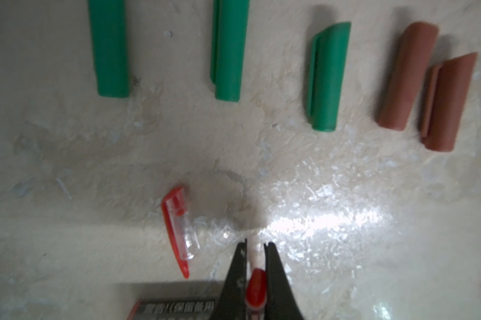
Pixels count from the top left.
I'm about to grab the green cap at column 330, row 42. How wide is it? No need to be exact.
About 14 millimetres
